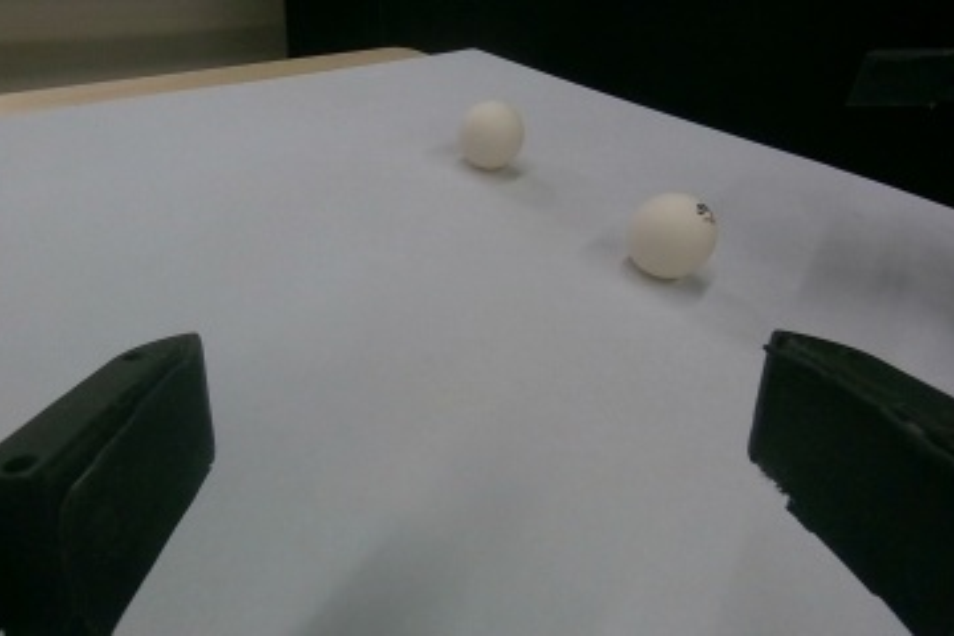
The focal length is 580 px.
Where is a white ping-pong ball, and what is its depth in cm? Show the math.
Position in the image: (671, 231)
Edges: (673, 194), (673, 276)
Apparent size = 276 - 194 = 82 px
Physical size ≈ 3.7 cm
Depth = focal length × physical size / apparent size = 580 × 3.7 / 82 = 26.2 cm
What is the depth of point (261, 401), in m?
0.182
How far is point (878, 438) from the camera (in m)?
0.060
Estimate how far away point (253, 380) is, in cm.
18.9
